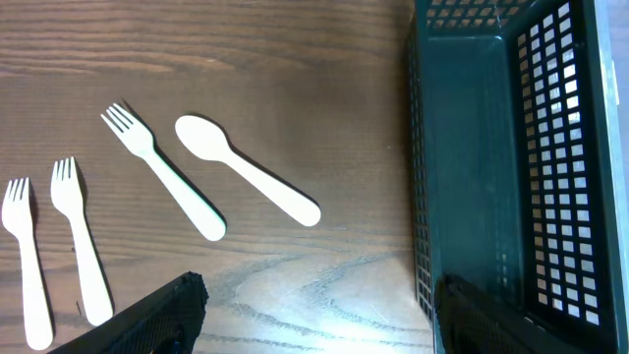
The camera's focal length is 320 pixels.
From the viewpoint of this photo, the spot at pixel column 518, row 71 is 30 centimeters away.
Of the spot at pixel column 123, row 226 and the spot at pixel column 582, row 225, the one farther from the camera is the spot at pixel column 123, row 226.
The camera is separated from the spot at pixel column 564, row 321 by 25 centimeters.
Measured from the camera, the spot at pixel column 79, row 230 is 30 centimeters away.
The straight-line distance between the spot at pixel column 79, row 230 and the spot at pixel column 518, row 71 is 44 centimeters.
